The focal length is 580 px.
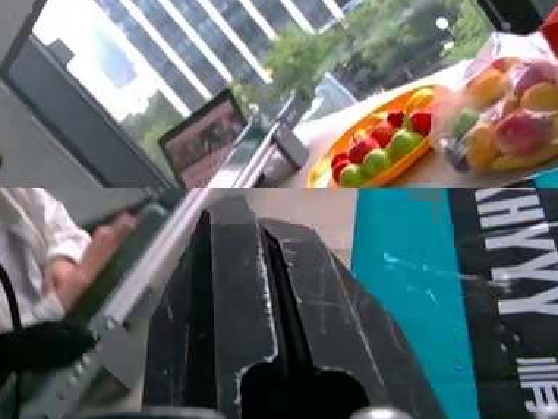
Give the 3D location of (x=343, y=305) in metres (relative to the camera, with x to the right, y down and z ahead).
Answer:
(0.008, 0.012, 0.073)

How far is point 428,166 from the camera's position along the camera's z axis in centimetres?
60.0

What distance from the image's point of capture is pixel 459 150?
1.753 feet

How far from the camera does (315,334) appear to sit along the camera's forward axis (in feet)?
0.222

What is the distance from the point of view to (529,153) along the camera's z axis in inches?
19.02

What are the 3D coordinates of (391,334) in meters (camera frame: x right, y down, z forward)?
(0.013, 0.015, 0.072)

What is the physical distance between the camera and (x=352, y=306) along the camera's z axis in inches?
2.87

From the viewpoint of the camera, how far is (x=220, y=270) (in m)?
0.073

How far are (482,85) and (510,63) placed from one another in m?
0.028

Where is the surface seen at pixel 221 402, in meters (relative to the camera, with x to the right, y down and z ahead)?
(-0.006, 0.021, 0.062)

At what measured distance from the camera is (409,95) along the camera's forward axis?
0.721 m

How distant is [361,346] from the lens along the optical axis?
6.8 centimetres

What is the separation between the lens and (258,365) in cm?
6.3
